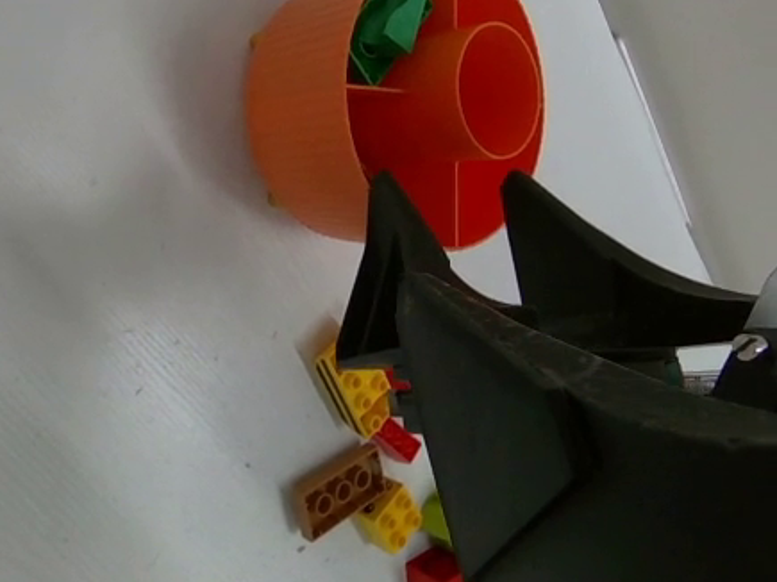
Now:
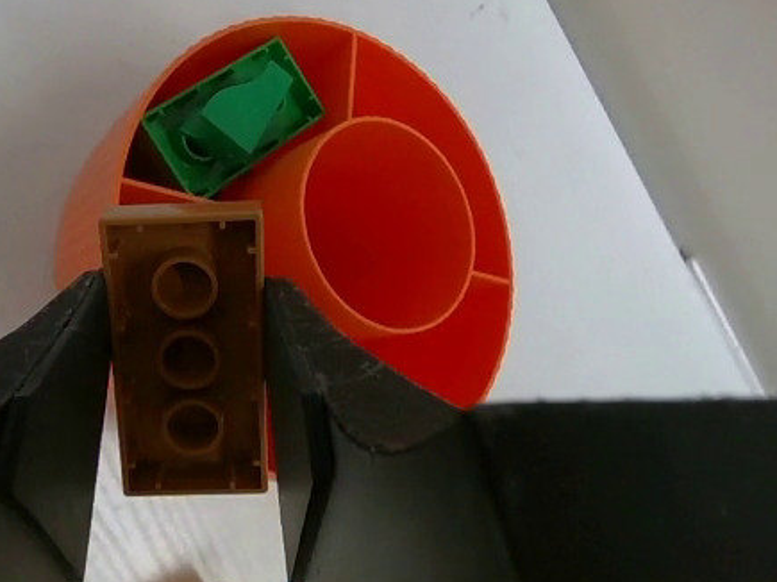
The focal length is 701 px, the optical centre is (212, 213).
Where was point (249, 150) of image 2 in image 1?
[409, 51]
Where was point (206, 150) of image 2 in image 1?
[374, 50]
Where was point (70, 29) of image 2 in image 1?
out of view
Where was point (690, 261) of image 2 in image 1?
[618, 41]
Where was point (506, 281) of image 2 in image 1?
[543, 104]
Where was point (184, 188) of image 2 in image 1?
[367, 80]
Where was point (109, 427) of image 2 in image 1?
[280, 228]
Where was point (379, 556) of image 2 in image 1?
on the gripper
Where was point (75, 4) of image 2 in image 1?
out of view
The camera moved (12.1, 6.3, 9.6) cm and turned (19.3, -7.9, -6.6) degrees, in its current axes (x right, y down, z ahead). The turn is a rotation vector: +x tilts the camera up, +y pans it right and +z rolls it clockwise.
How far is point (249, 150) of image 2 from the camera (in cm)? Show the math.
Same point in image 1: (409, 51)
Lens distortion: small
Corrected for the turn = (409, 51) rotated by (-19.3, 7.9, 6.6) degrees = (519, 318)
Parallax in x = 519 - 249 = 270 px
Pixels from centre = 519 - 212 = 307 px
Depth = (focal length * move right - pixels from centre * move ahead) / parallax = (701 * 12.1 - 307 * 9.6) / 270 = (8482.1 - 2947.2) / 270 = 5534.9 / 270 = 20.5 cm
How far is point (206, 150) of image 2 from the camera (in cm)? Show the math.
Same point in image 1: (374, 50)
Lens distortion: small
Corrected for the turn = (374, 50) rotated by (-19.3, 7.9, 6.6) degrees = (481, 313)
Parallax in x = 481 - 206 = 275 px
Pixels from centre = 481 - 212 = 269 px
Depth = (focal length * move right - pixels from centre * move ahead) / parallax = (701 * 12.1 - 269 * 9.6) / 275 = (8482.1 - 2582.4) / 275 = 5899.7 / 275 = 21.5 cm
